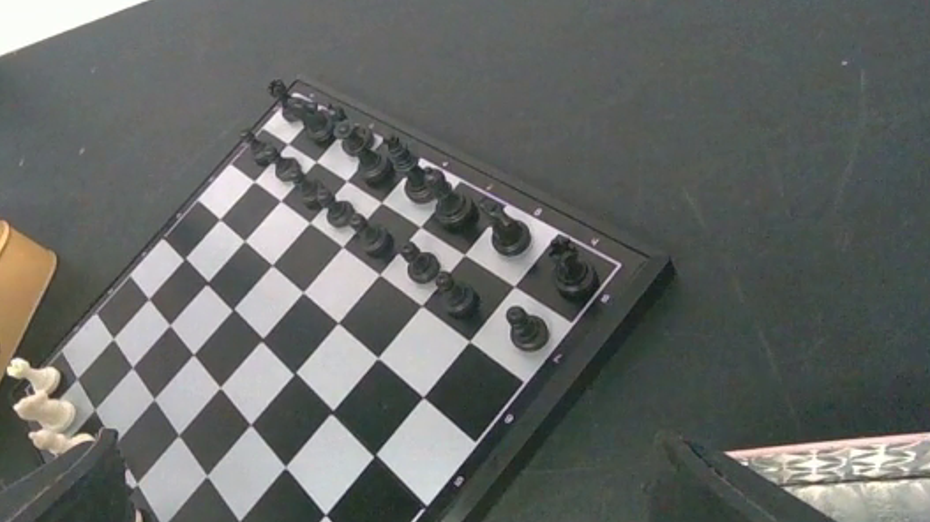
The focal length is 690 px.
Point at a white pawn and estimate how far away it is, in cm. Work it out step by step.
Location: (53, 415)
Opposite edges: (18, 402), (73, 420)
Size in pixels = sqrt((73 - 18)**2 + (420 - 402)**2) = 58 px
Physical size ~ 3.2 cm
Depth = focal length * physical size / size in pixels = 690 * 3.2 / 58 = 38.1 cm
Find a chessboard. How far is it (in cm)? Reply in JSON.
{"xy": [322, 397], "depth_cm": 32.2}
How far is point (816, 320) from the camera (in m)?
0.256
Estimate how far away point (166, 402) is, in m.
0.366
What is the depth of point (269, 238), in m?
0.395
